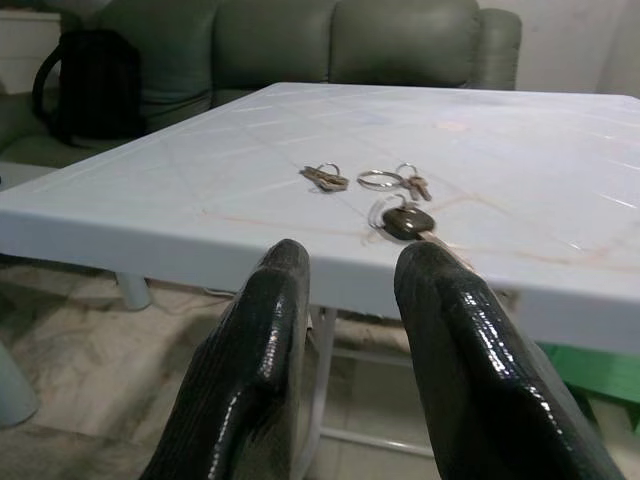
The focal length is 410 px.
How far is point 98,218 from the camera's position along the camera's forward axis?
28.8cm

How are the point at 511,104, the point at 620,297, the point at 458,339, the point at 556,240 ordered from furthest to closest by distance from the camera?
the point at 511,104
the point at 556,240
the point at 620,297
the point at 458,339

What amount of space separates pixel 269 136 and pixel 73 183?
23.3cm

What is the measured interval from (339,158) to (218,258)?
8.33 inches

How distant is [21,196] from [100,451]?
0.809m

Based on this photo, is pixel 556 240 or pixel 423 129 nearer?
pixel 556 240

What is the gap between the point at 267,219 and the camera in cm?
29.2

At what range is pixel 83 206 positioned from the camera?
1.005 feet

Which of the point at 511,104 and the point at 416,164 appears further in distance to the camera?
the point at 511,104

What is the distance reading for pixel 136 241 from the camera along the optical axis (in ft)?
0.876

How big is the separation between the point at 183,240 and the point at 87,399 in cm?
99.1

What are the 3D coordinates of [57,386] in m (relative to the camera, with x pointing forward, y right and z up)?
(1.049, -0.683, -0.397)

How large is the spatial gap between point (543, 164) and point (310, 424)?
0.615 m

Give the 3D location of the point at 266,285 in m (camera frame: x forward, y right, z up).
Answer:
(0.072, -0.009, -0.009)

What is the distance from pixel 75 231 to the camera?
0.275 meters

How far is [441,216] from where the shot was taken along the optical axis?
300 mm

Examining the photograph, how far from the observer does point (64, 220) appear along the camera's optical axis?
0.910 feet

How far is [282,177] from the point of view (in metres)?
0.370

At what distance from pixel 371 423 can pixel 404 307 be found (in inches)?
37.53

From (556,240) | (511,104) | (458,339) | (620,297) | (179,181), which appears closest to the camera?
(458,339)

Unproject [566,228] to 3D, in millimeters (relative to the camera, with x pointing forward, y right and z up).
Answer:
(287, 177, 4)

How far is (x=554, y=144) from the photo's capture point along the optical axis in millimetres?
494

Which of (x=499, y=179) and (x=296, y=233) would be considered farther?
(x=499, y=179)
